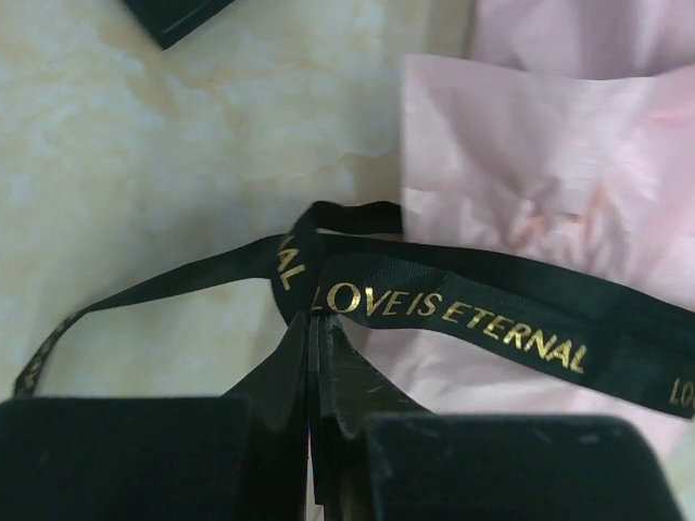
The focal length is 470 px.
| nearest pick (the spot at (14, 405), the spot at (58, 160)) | the spot at (14, 405) |
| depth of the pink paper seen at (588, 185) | 6.3 inches |
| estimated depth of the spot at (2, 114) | 7.4 inches |
